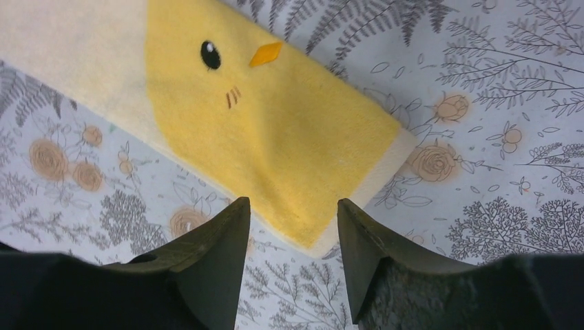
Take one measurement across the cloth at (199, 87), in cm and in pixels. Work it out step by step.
Real span ≈ 12.5 cm
Endpoints: (158, 150), (245, 18)
Span in pixels = √((245 − 158)² + (150 − 18)²) = 158 px
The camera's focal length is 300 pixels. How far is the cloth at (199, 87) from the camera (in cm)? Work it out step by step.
Distance from the camera = focal length × real span ÷ span in pixels = 300 × 12.5 ÷ 158 = 23.7 cm
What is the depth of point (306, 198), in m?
0.225
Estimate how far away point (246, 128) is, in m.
0.227
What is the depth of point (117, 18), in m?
0.224
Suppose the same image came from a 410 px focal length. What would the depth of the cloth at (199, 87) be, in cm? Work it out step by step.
Distance from the camera = focal length × real span ÷ span in pixels = 410 × 12.5 ÷ 158 = 32.4 cm
